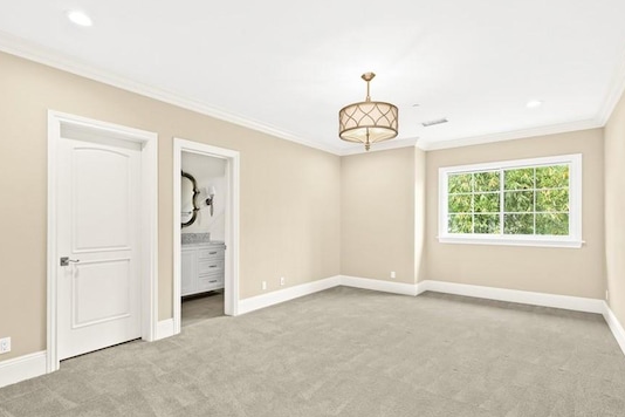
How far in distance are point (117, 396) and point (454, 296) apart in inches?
195

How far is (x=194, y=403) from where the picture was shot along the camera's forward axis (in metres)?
2.33

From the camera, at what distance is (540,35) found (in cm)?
270

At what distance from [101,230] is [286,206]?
2.68 meters

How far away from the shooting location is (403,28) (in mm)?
2562

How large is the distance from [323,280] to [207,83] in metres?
3.85

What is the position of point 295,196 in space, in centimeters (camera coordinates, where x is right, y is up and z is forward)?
(-28, 19, 559)

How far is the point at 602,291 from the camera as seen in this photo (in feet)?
15.6

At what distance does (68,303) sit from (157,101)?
7.13 feet

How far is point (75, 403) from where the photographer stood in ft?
7.56

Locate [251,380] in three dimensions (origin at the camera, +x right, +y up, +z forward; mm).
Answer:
(-492, -1367, 2705)

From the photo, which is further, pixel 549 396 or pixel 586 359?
pixel 586 359

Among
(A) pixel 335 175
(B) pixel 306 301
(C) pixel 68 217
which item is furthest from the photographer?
(A) pixel 335 175

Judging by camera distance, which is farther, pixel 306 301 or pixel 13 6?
pixel 306 301

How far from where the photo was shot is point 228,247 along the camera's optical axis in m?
4.55

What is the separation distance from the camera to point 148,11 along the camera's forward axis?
92.2 inches

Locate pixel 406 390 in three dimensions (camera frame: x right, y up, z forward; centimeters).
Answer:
(70, -137, 258)

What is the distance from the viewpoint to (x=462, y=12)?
2.39m

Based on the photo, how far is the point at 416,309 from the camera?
487 cm

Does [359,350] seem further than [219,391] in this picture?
Yes

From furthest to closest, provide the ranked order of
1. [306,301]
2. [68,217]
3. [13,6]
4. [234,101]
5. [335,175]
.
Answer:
1. [335,175]
2. [306,301]
3. [234,101]
4. [68,217]
5. [13,6]

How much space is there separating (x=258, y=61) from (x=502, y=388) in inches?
130

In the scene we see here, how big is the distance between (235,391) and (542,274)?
4753mm
